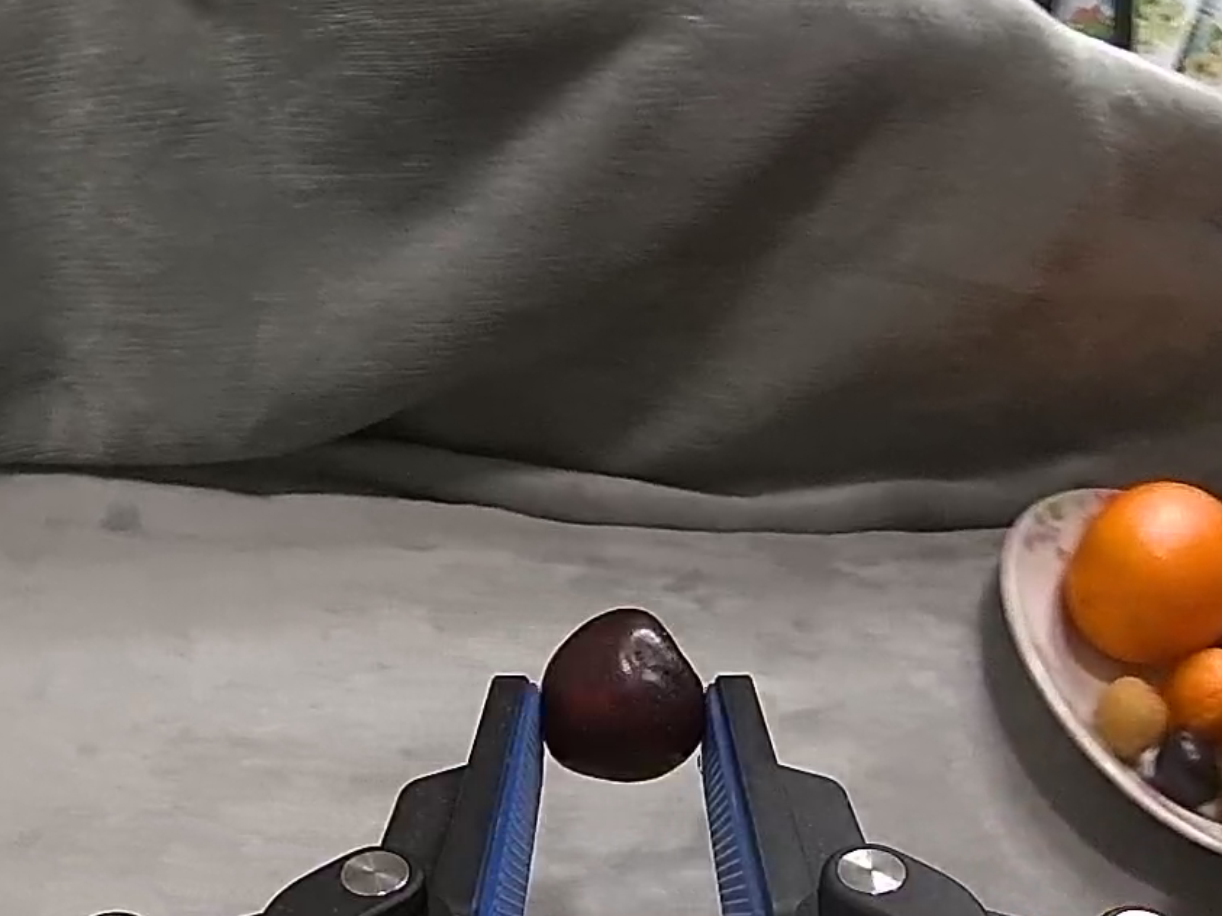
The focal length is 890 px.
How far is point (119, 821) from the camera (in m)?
0.179
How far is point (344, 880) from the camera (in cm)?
7.7
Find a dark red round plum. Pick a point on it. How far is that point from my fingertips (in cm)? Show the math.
Where the fingertips would meet: at (620, 705), depth ≈ 13.1 cm
Dark red round plum: at (624, 697), depth ≈ 11.5 cm
Ahead = object depth − fingertip depth = 11.5 − 13.1 = -1.6 cm
Right of the fingertips ≈ 0.0 cm
Down from the fingertips ≈ -0.5 cm
Straight-line distance = √(ahead² + right² + down²) = √((-1.6)² + 0.0² + (-0.5)²) = 1.7 cm
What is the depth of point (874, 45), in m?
0.234
